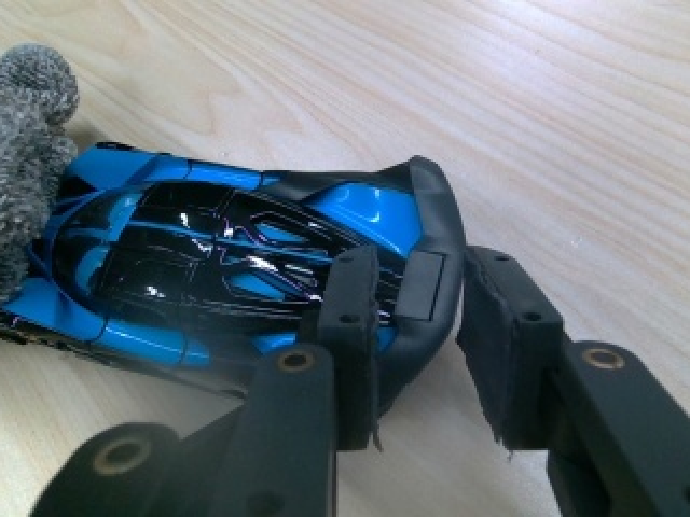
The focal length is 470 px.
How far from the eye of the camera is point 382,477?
0.387ft

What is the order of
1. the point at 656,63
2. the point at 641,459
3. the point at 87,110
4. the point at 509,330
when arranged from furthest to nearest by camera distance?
the point at 87,110
the point at 656,63
the point at 509,330
the point at 641,459

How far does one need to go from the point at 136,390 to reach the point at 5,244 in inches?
2.08

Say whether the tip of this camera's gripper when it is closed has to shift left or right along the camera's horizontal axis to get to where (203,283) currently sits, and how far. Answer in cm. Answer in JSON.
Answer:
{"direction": "left", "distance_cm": 4.7}

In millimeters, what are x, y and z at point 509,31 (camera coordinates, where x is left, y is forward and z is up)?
(-68, 186, 93)

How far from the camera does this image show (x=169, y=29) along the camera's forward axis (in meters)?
0.231

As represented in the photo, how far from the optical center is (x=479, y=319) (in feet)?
0.285

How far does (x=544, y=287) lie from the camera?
133mm

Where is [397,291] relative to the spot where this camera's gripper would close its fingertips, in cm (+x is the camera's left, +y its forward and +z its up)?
(0.6, -1.9, 0.0)

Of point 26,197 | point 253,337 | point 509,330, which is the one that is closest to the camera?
point 509,330

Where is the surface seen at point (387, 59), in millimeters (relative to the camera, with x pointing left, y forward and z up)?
(-18, 192, 82)

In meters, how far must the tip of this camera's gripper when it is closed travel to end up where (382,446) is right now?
0.044

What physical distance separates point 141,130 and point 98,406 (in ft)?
0.369

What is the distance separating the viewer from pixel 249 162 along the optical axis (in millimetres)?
179

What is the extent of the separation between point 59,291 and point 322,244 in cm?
6.4

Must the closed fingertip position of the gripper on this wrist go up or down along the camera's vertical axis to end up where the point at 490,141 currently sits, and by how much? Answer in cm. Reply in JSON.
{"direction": "up", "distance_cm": 4.8}

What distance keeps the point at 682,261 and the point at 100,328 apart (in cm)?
15.3

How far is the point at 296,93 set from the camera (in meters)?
0.192

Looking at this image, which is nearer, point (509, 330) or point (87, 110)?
point (509, 330)

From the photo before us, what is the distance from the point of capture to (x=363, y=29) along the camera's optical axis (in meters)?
0.204

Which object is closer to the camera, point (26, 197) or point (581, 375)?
point (581, 375)

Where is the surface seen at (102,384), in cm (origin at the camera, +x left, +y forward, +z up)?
(7.3, 14.6, -3.8)

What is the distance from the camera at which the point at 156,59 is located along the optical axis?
0.728 feet

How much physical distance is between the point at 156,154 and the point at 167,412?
2.94 inches

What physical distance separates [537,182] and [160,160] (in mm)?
117

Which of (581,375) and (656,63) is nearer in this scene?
(581,375)

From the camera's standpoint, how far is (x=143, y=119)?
7.97 inches
